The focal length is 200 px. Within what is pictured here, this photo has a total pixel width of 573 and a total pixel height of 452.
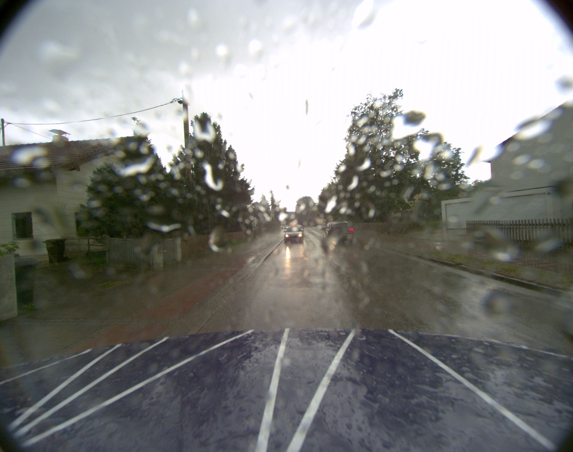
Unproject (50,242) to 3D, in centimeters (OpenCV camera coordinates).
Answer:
(-1001, 61, 848)

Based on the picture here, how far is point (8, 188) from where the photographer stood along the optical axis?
8.45 meters

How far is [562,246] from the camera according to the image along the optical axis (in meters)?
6.74

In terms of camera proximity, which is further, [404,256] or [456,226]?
[456,226]

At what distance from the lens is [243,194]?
59.1 feet

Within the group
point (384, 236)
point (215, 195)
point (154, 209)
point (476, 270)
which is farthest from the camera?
point (384, 236)

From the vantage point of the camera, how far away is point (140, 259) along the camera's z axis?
8351mm

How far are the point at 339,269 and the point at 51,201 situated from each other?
479 inches

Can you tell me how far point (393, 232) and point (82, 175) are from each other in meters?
21.3

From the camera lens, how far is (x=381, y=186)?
911 inches

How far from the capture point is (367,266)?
7642 mm

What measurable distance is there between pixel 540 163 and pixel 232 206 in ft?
85.0

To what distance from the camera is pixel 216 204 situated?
1490cm

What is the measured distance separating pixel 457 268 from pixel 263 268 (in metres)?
6.50

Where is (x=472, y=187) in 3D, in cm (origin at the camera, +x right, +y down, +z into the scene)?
(4961, -1094, 5403)

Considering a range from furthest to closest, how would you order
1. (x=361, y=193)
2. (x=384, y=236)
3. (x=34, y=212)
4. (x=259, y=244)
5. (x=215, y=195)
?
1. (x=361, y=193)
2. (x=384, y=236)
3. (x=259, y=244)
4. (x=215, y=195)
5. (x=34, y=212)

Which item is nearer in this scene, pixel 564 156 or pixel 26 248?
pixel 26 248

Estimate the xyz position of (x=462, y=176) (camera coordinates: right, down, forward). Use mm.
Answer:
(18122, -5363, 20865)

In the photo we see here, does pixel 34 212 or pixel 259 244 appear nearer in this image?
pixel 34 212

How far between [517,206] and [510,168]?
7206 mm

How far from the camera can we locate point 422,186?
2293 centimetres

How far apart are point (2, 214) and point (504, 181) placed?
3383 cm

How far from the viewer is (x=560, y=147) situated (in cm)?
1568
